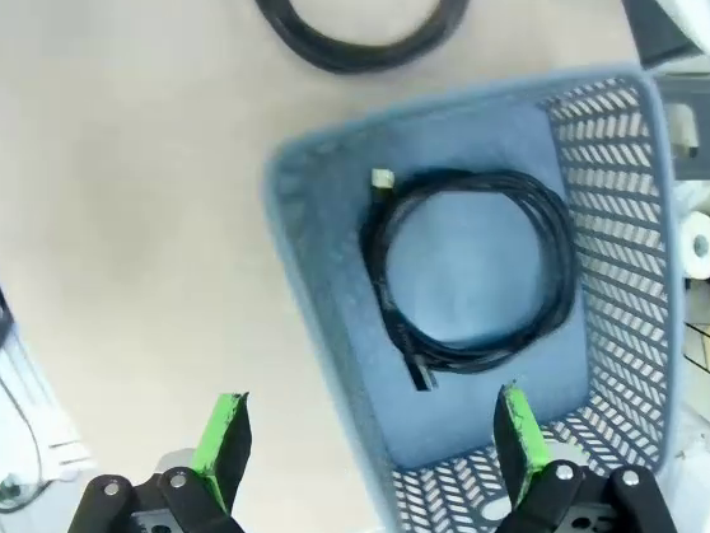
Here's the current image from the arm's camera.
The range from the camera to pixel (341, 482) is 0.394 m.
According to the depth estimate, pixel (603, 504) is 0.079 m from the camera.
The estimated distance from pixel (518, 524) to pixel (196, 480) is 0.067 m.
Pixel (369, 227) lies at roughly 0.332 m from the camera.
